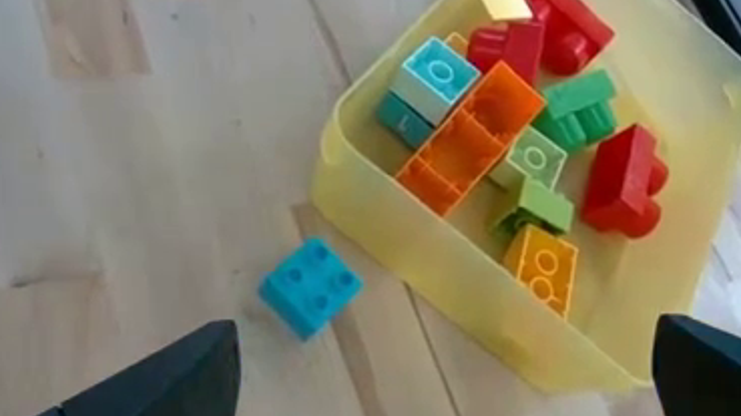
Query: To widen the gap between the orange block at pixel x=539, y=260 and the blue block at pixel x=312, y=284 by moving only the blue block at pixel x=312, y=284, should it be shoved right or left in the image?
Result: left
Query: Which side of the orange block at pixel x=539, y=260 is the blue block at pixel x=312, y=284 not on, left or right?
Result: right
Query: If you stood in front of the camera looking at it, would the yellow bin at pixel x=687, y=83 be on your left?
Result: yes
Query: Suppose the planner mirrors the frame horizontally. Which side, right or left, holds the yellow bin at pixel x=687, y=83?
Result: left
